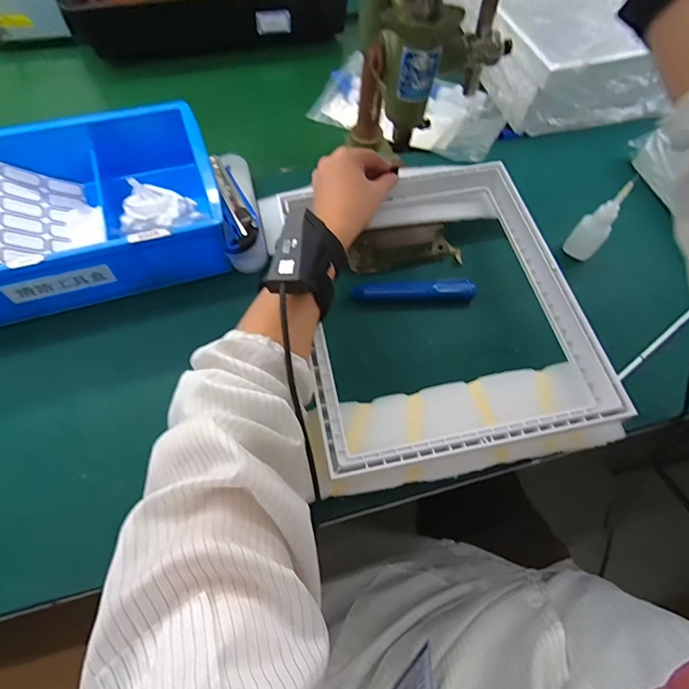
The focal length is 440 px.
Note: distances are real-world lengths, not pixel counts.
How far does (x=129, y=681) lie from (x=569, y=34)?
0.809 metres

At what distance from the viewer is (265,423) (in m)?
0.301

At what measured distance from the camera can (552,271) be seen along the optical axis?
0.458 m

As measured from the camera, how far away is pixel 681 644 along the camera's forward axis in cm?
24.1

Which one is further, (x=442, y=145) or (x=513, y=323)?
(x=442, y=145)

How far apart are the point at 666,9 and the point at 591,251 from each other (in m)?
0.316

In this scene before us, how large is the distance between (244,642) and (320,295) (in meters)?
0.253

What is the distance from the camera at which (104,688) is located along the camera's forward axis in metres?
0.205

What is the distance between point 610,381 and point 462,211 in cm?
25.9

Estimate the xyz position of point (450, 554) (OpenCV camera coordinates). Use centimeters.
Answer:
(14.0, 27.6, 57.4)

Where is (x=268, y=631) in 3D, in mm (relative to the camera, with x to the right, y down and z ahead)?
(-38, 145, 220)

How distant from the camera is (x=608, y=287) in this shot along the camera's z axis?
0.555m

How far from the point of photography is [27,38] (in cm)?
66.8

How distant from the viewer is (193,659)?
0.202 m

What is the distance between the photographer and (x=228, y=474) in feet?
0.840

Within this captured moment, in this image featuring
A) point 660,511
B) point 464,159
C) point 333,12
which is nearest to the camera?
point 464,159

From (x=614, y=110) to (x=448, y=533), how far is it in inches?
29.25

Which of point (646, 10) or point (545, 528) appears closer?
point (646, 10)

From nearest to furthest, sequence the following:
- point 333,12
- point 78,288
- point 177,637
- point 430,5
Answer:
1. point 177,637
2. point 430,5
3. point 78,288
4. point 333,12

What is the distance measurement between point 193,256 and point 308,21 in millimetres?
481

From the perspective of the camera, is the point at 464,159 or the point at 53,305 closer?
the point at 53,305

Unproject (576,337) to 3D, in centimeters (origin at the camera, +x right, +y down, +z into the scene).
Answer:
(22.9, -0.7, 43.0)

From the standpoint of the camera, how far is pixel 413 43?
36.2 centimetres
